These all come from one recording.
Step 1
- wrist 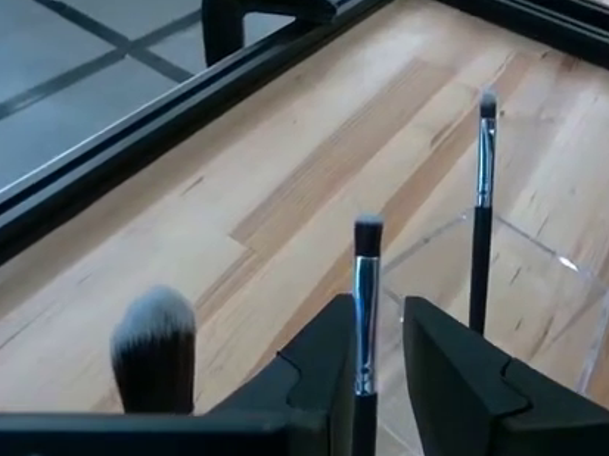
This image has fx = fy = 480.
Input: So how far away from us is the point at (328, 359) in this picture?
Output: 7.2 centimeters.
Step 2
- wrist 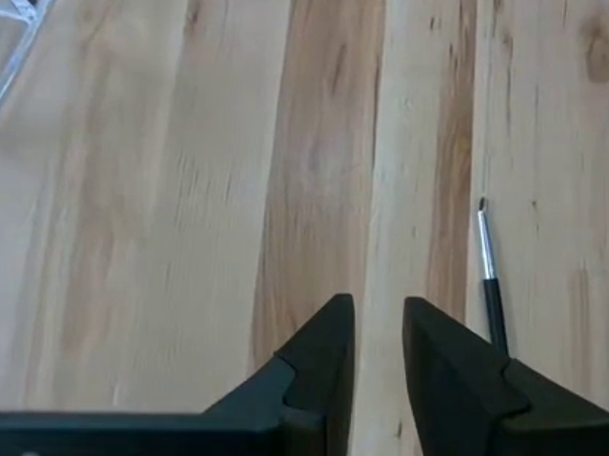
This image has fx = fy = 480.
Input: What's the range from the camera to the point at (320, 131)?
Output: Roughly 20.6 centimeters.
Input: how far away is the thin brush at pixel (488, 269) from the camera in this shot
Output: It's roughly 19.7 centimeters from the lens.
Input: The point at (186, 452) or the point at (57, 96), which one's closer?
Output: The point at (186, 452) is nearer the lens.
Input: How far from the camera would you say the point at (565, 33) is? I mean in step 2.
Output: I'd say 22.4 centimeters.
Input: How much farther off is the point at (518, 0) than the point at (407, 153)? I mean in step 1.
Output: Something like 11.0 centimeters.
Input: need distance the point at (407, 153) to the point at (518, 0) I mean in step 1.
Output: ~22.7 centimeters
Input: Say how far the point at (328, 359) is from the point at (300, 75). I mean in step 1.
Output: I'd say 30.5 centimeters.
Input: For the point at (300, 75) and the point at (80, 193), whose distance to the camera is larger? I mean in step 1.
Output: The point at (300, 75), it's more distant.
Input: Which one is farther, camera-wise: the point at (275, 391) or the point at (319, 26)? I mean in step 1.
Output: I think the point at (319, 26).
